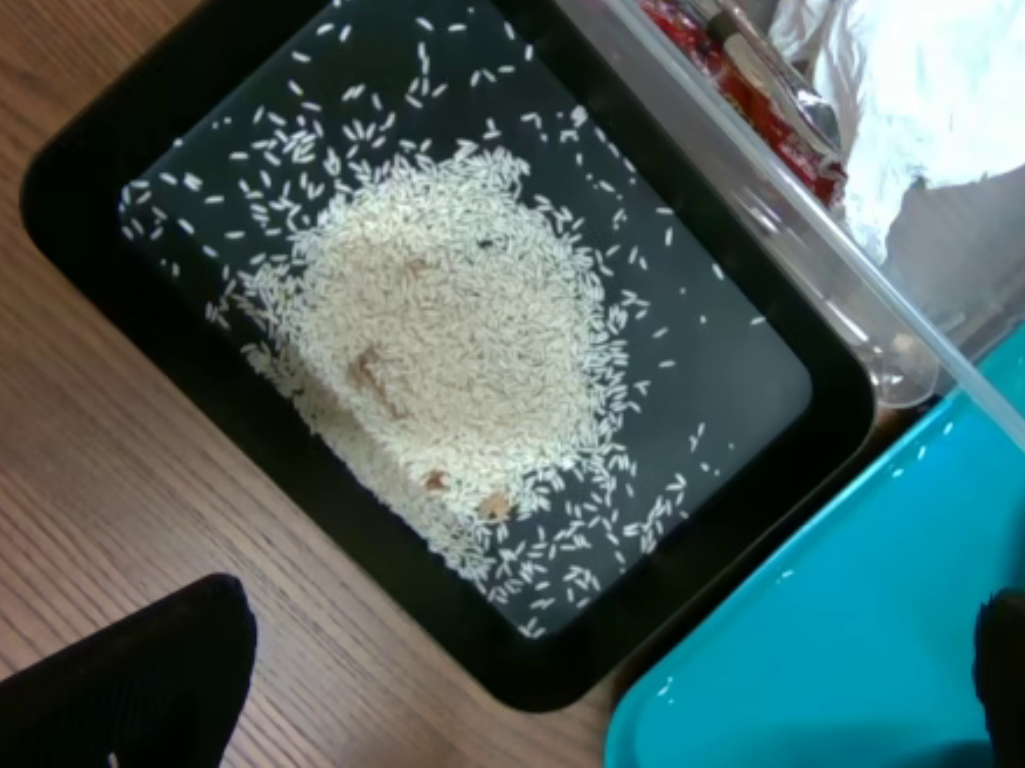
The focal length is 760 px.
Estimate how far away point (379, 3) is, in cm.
29.3
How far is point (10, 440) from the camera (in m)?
0.30
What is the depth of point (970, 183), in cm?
31.0
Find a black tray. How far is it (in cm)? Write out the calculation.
Location: (115, 148)
Edge pixels: (197, 12), (706, 585)
Size in pixels = √((706 - 197)² + (585 - 12)²) = 766 px
True size ≈ 28.7 cm
Distance = focal length · true size / size in pixels = 760 · 28.7 / 766 = 28.5 cm
